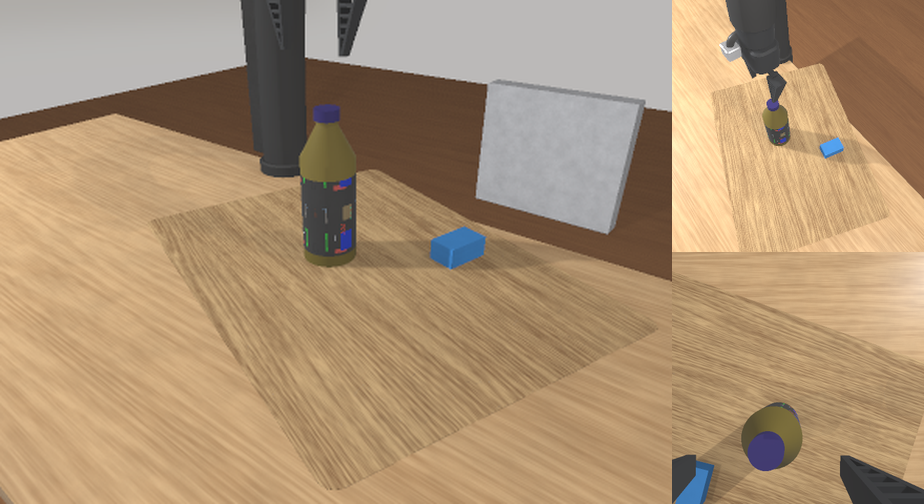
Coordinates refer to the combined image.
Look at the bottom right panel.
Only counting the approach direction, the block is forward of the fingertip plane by 216 millimeters.
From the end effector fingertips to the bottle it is 60 millimeters.
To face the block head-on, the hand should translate 126 millimeters to the left and 114 millimeters down.
